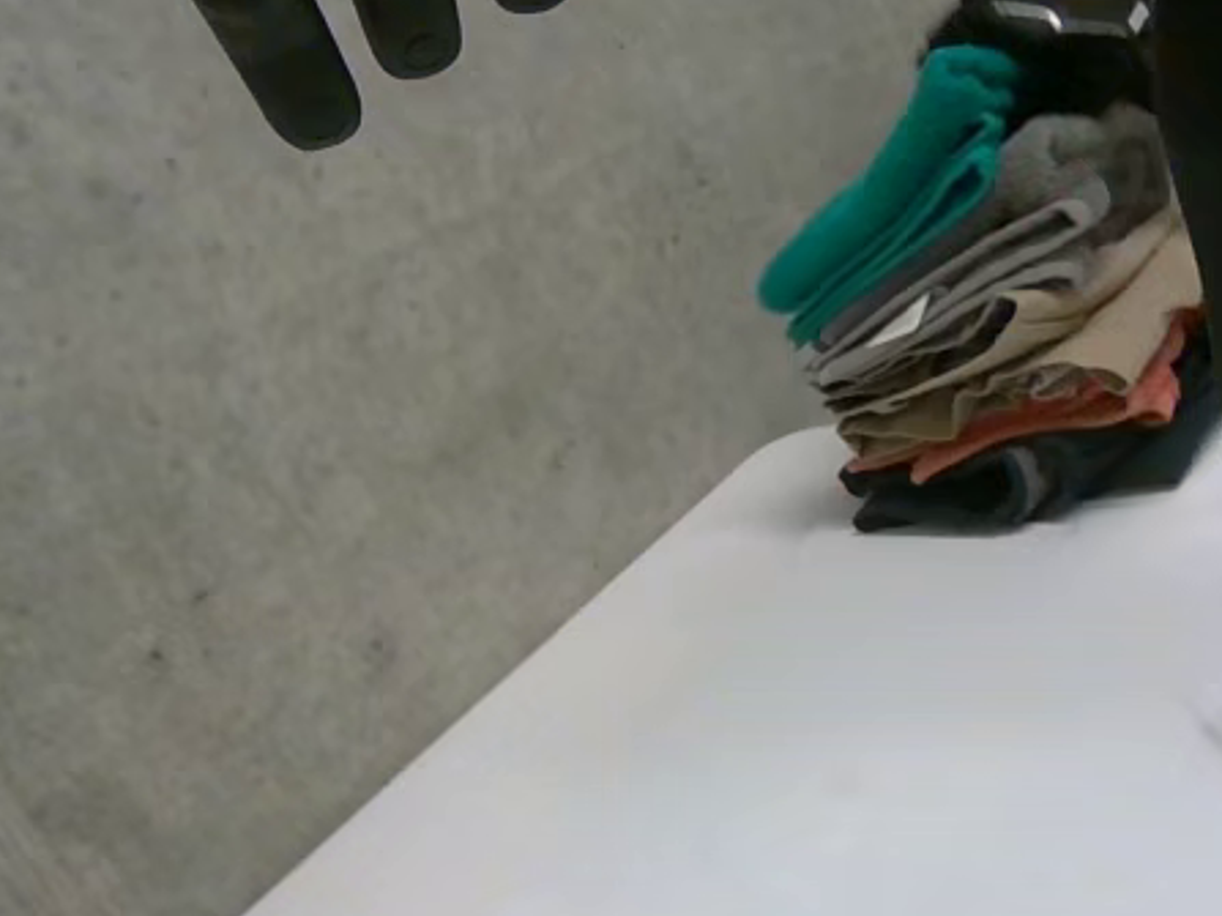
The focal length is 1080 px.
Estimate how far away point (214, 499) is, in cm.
63.7
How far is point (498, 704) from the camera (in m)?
0.728
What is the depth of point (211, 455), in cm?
64.0
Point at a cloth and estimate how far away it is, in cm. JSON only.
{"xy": [936, 165], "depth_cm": 59.1}
